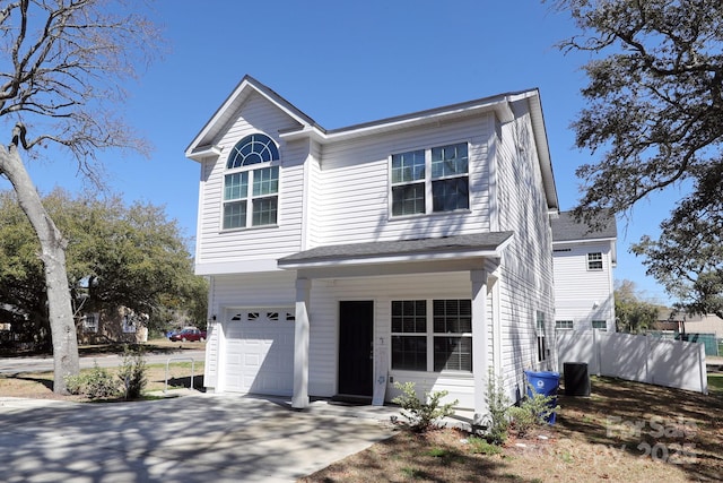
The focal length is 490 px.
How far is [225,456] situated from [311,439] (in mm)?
1524

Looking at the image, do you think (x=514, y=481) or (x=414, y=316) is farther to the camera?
(x=414, y=316)

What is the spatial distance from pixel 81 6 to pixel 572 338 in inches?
818

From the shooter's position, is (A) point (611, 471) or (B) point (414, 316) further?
(B) point (414, 316)

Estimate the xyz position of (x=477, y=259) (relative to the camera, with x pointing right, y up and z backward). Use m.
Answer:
(2.10, -0.33, -8.87)

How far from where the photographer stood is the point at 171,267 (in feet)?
101

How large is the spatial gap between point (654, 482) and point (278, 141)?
10.2 meters

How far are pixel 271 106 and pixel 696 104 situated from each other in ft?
36.3

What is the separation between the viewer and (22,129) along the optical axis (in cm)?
1466

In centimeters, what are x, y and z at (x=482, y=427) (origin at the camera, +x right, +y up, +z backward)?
(209, -319, -843)

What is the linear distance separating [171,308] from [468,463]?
35.6 meters

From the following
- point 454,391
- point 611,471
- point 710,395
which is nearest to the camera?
point 611,471

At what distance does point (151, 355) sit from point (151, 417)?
23.4 meters

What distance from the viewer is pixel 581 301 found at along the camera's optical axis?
2691 cm

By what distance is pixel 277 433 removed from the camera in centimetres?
828

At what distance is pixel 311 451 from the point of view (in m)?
7.23

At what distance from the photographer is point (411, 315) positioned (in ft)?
36.1

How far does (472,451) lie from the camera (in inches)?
296

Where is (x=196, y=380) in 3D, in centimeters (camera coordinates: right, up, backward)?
(-544, -457, -1608)

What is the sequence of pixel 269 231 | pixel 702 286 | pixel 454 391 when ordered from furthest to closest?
pixel 702 286
pixel 269 231
pixel 454 391

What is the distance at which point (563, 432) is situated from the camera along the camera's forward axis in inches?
358

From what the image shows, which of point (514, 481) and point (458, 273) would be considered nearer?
point (514, 481)

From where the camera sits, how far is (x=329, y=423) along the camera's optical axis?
9.20 metres
